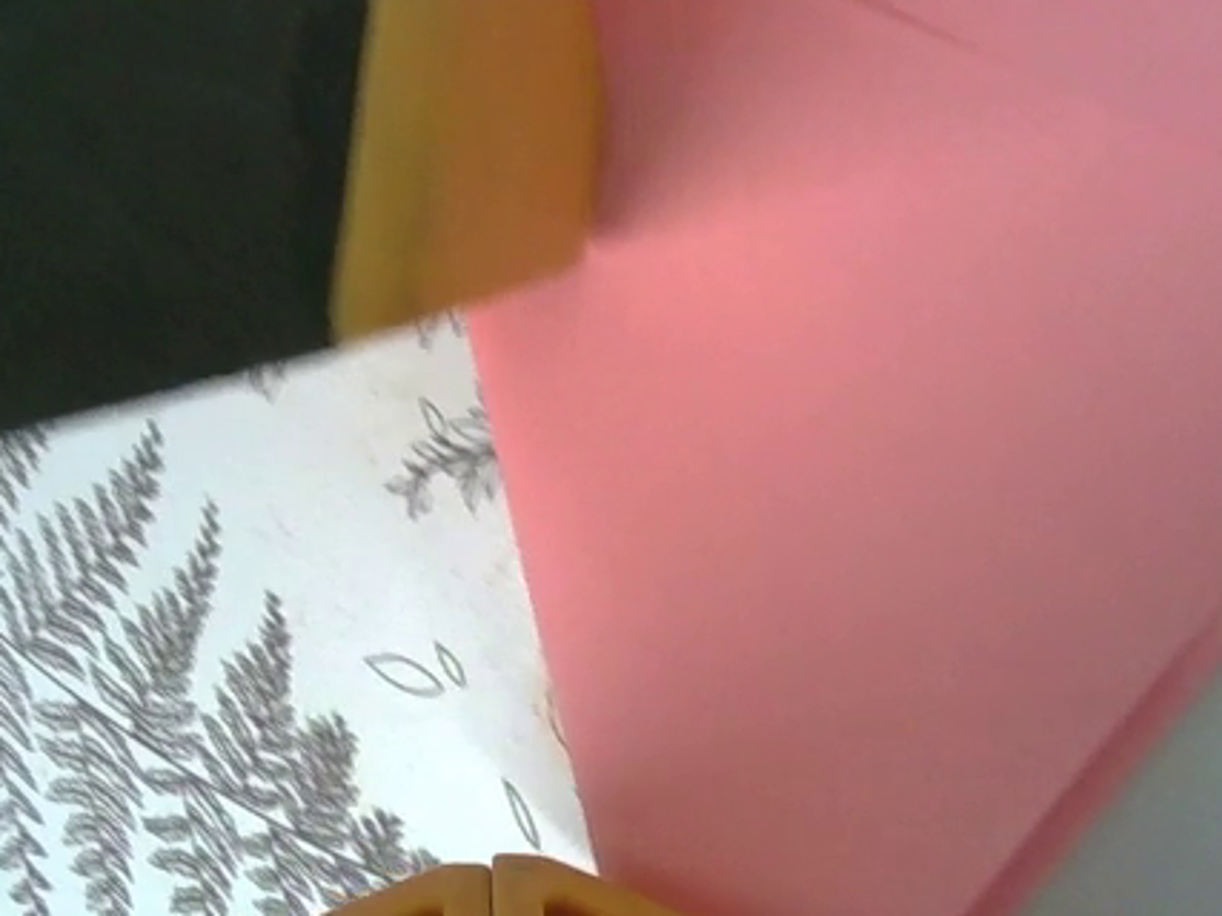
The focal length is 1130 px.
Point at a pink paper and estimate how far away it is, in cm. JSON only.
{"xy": [925, 407], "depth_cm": 8.0}
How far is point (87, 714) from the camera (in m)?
0.148
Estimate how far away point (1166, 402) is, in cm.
7.1
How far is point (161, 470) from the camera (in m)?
0.131
